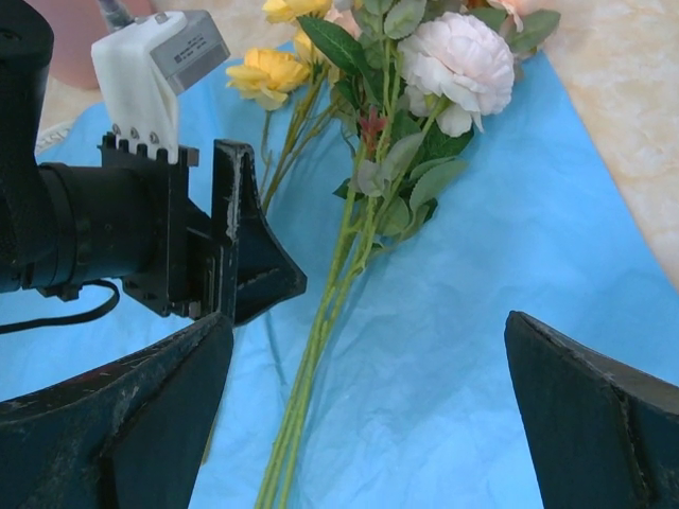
[request] Which has the larger depth value, the surface at column 106, row 373 or the surface at column 486, row 151? Reply in plain English.
[reply] The surface at column 486, row 151 lies farther out.
[request] I want to know how far the surface at column 628, row 438 is from the camera. (Unit: inches) Reply in plain English.
[reply] I'd say 2.9 inches.
[request] Give me the range from the camera to the surface at column 29, row 263. (Unit: inches) Reply in plain English.
[reply] About 7.7 inches.
[request] What distance separates the surface at column 29, row 263 from the surface at column 486, row 151? (Unit: inches) Reply in plain English.
[reply] 11.2 inches or so.
[request] Is the surface at column 552, row 210 less than 5 inches from the camera?
[reply] no
[request] How much distance separates the camera from the surface at column 97, row 471? (Unit: inches) Reply in plain English.
[reply] Maybe 3.1 inches.
